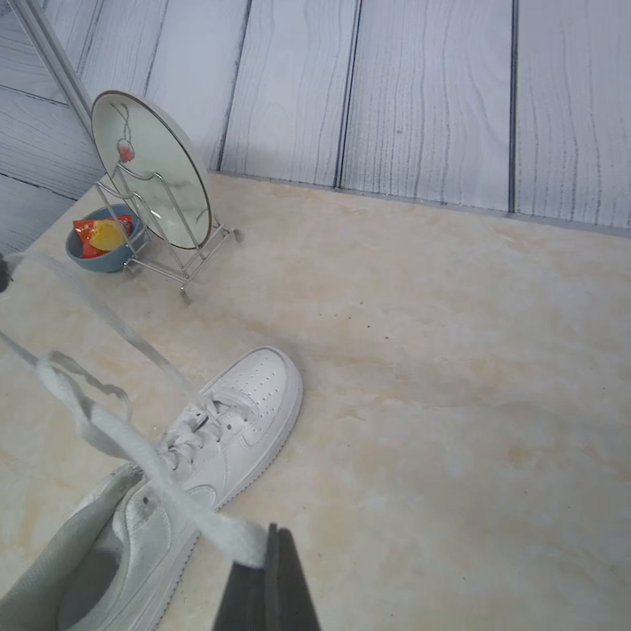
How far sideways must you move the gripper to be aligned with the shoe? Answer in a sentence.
To line the gripper up with the shoe, it needs to move 3.3 cm to the left.
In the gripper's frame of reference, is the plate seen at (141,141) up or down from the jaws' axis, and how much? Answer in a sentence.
In the wrist camera image, the vertical offset of the plate from the gripper's pointing line is 9.3 cm up.
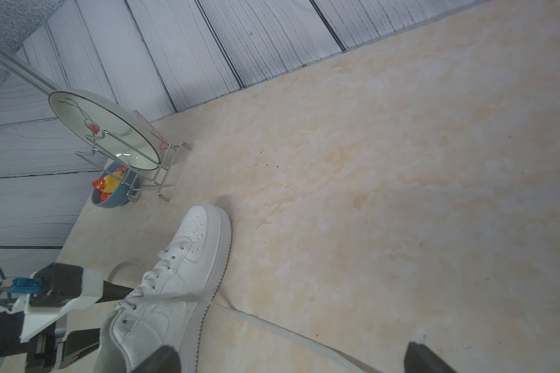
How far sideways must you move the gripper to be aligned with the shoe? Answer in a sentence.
To line the gripper up with the shoe, it needs to move 15.9 cm to the left.
